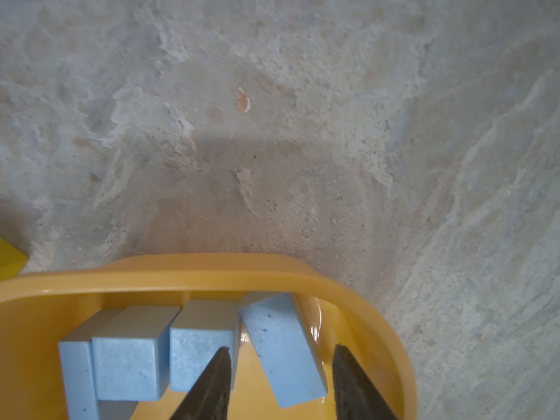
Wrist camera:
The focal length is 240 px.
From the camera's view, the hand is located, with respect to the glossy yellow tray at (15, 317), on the right.
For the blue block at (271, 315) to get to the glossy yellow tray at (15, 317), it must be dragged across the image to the left.
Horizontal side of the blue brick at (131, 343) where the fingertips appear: right
